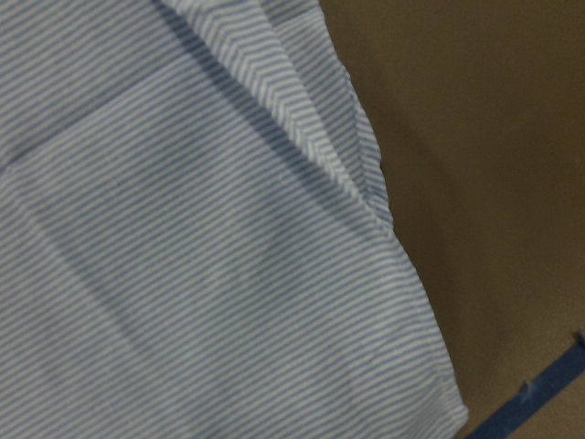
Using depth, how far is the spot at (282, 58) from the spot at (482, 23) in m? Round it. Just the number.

0.07

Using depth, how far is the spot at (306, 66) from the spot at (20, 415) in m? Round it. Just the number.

0.16

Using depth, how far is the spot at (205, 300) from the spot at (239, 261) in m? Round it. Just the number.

0.02

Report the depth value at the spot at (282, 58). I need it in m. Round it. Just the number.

0.14

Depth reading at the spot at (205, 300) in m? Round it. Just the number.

0.15

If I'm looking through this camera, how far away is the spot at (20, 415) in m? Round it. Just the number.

0.15

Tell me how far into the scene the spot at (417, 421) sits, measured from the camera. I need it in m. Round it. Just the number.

0.15

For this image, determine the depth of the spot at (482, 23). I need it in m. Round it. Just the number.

0.15

